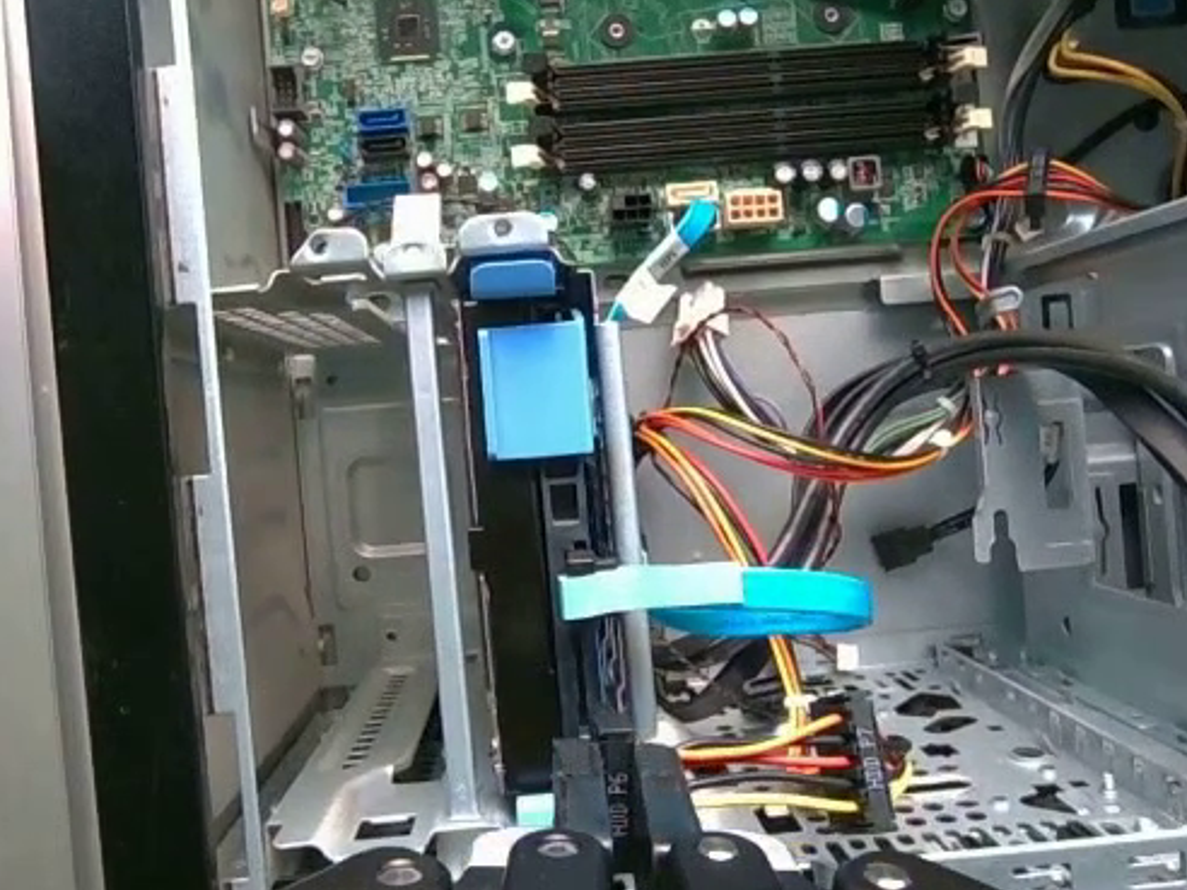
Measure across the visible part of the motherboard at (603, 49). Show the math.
Real size ≈ 23.4 cm
Endpoints: (269, 49), (956, 49)
Apparent size = 956 − 269 = 687 px
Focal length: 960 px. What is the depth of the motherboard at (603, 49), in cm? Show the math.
Distance from the camera = focal length × real size / apparent size = 960 × 23.4 / 687 = 32.7 cm
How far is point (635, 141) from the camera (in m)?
0.325
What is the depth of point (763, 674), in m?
0.277
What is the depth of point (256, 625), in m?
0.260
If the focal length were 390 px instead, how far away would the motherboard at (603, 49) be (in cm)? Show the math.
Distance from the camera = focal length × real size / apparent size = 390 × 23.4 / 687 = 13.3 cm
